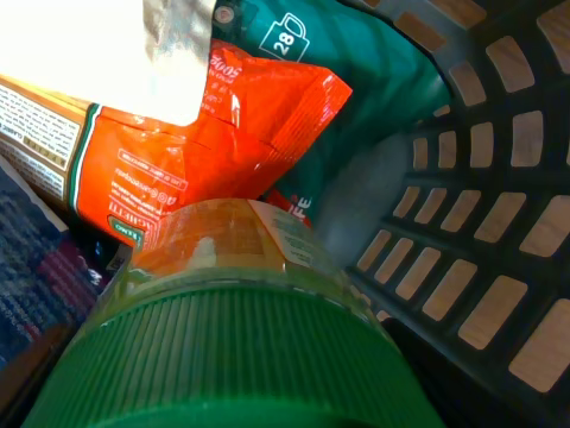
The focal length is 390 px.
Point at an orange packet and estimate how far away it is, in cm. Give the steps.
Position in the image: (151, 167)
Opposite edges: (72, 207), (326, 69)
Size in pixels = √((326 - 72)² + (207 - 69)²) = 289 px
Real size ≈ 10.6 cm
Distance = focal length · real size / size in pixels = 390 · 10.6 / 289 = 14.3 cm
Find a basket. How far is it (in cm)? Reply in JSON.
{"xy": [468, 226], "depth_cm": 14.8}
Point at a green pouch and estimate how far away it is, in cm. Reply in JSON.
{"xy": [312, 31], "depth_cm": 15.1}
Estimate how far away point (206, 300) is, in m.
0.065
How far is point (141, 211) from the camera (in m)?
0.139
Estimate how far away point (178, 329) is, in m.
0.061
